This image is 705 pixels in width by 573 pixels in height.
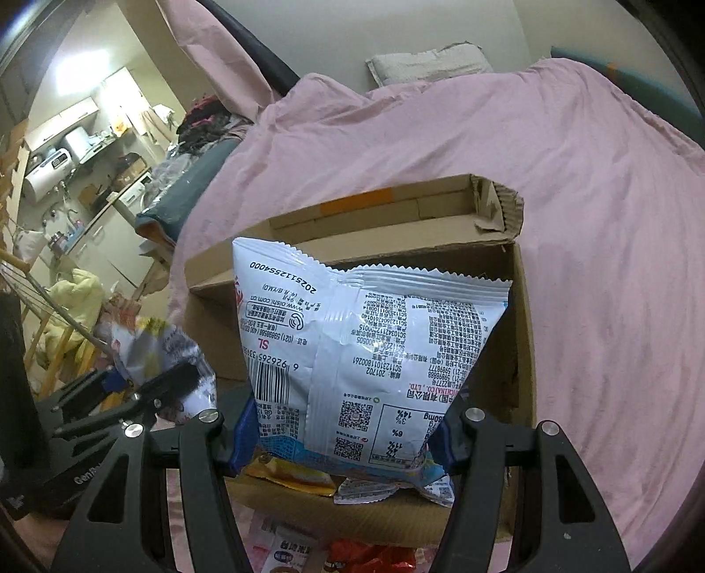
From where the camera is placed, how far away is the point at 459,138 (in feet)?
1.52

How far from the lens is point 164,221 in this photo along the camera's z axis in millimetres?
448

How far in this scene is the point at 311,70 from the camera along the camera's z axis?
1095 mm

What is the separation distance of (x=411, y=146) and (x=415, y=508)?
2.088ft

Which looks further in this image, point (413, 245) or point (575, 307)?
point (575, 307)

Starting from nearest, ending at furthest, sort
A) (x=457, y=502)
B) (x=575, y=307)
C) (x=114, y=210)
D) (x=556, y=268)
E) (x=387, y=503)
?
(x=457, y=502) → (x=387, y=503) → (x=575, y=307) → (x=556, y=268) → (x=114, y=210)

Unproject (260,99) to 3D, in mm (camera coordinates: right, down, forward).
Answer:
(-309, -734, 804)

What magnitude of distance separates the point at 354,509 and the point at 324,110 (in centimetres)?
96.1

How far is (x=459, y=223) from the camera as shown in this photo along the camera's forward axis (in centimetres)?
21.3

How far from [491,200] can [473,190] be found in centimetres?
10.9

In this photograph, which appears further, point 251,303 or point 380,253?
point 380,253

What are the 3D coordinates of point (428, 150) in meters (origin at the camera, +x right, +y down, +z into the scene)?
(0.174, -0.287, 0.473)

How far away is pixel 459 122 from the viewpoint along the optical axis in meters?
0.53

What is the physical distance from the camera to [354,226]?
0.34 metres

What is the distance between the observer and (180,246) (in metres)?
0.46

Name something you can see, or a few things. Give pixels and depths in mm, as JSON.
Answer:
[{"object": "box", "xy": [397, 207], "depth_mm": 318}]

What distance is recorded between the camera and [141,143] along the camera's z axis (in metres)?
1.96

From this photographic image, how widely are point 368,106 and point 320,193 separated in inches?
18.86
